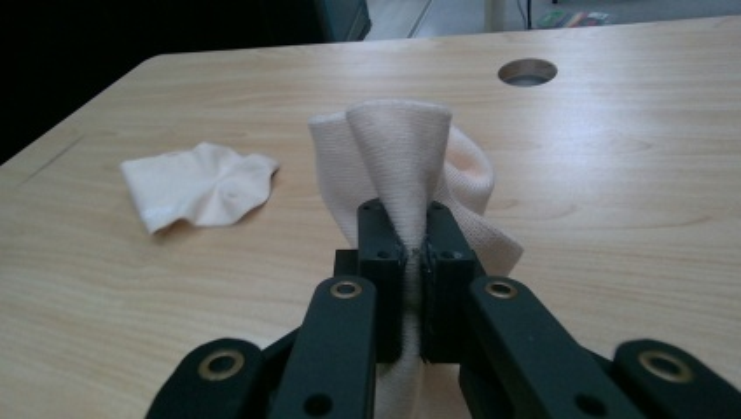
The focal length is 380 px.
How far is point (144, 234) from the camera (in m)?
0.295
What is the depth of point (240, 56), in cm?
50.9
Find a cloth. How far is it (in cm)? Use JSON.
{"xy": [200, 185], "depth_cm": 30.3}
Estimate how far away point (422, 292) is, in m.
0.085
